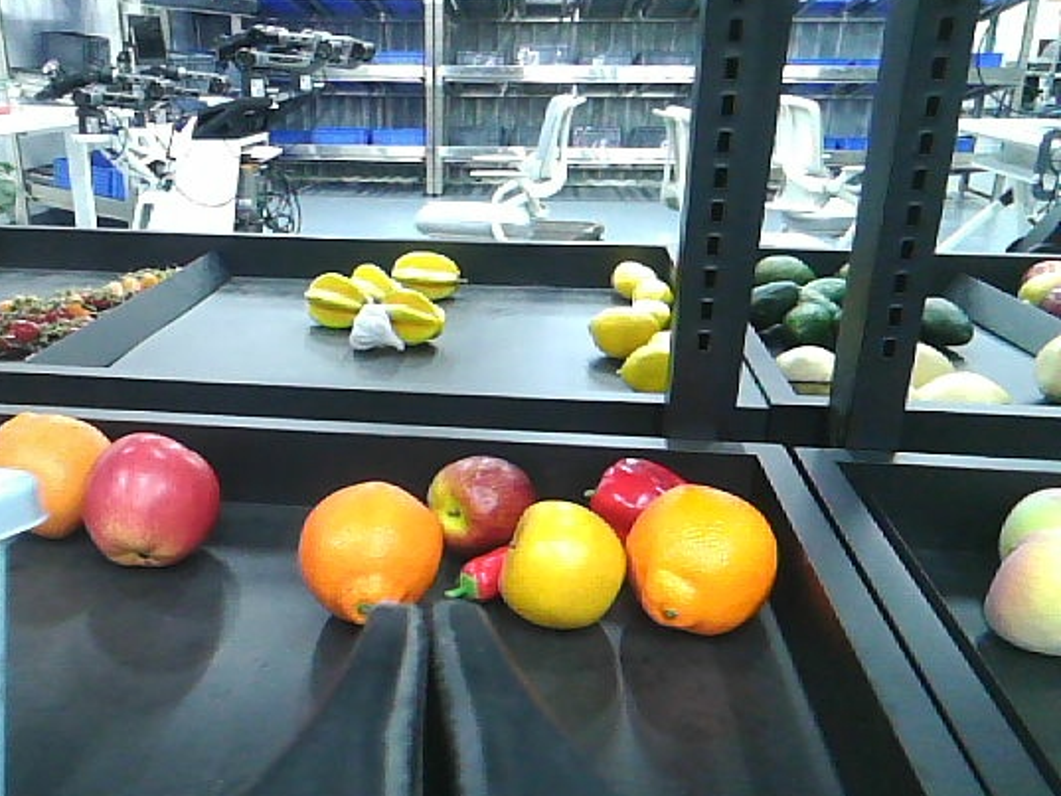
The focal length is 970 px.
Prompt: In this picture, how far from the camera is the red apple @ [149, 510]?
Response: It's about 66.9 cm away.

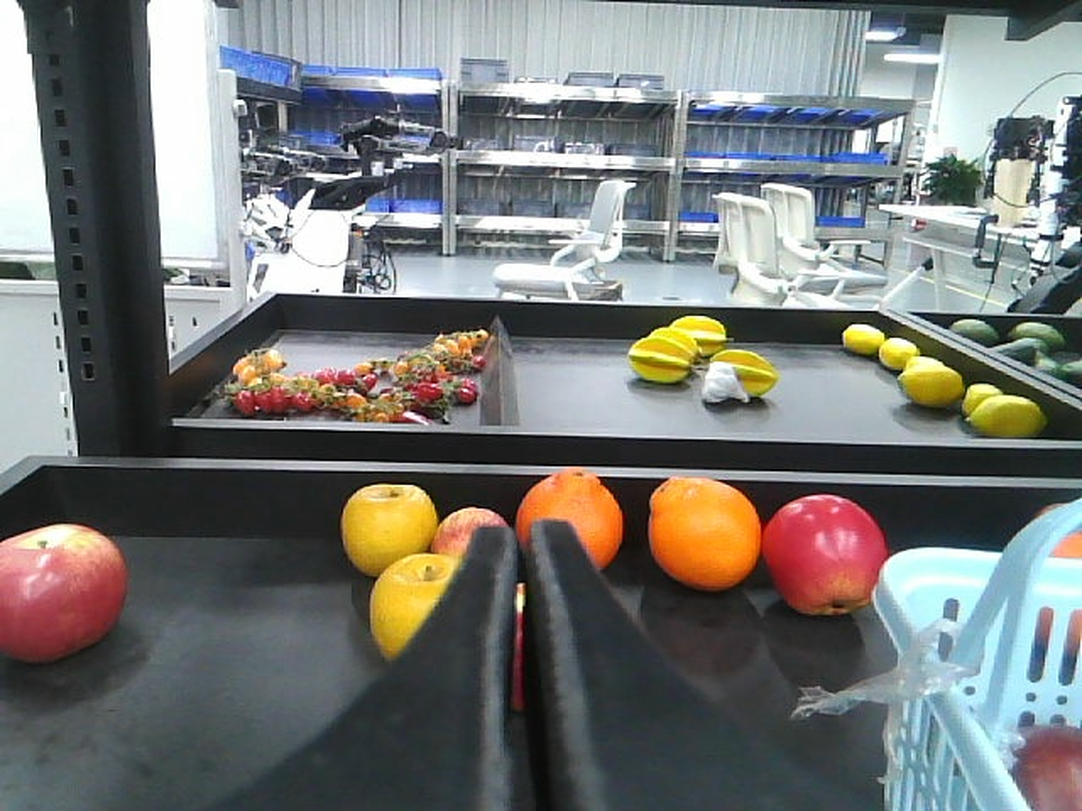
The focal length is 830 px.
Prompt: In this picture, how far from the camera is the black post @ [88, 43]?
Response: It's about 68.8 cm away.

